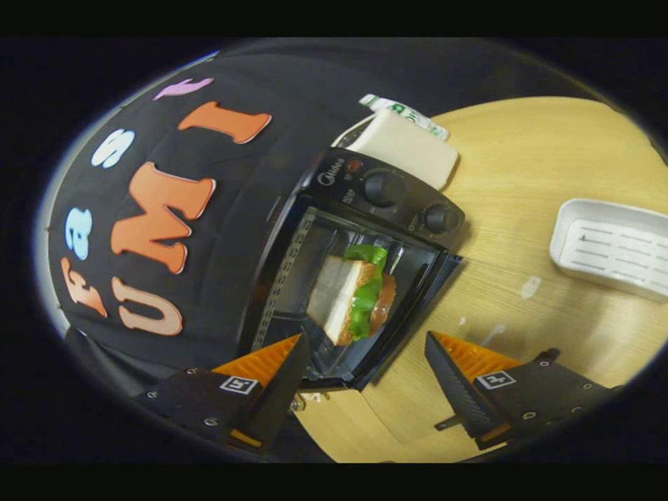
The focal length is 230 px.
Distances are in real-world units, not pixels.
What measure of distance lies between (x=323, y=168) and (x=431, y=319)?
0.21 meters

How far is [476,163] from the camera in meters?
0.25

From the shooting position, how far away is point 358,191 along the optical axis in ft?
0.61

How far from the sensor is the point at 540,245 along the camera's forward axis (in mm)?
141

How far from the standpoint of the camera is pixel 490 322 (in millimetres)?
159

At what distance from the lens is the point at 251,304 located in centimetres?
20.4

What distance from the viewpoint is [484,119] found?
0.26 meters

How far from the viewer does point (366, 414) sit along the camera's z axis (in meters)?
0.23

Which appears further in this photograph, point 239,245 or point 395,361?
point 239,245

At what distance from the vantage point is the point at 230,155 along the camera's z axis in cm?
55.8

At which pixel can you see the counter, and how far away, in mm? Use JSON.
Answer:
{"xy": [540, 173], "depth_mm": 155}

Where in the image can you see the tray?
(621, 248)

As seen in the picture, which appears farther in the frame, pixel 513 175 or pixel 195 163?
pixel 195 163

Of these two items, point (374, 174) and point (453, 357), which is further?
point (374, 174)

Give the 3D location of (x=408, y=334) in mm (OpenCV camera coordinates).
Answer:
(86, 115, 244)

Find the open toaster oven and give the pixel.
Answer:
(359, 264)

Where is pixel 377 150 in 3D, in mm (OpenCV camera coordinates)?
(52, -150, 266)

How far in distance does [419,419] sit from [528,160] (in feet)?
1.19

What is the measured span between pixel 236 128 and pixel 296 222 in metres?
0.57

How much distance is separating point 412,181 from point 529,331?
190 millimetres
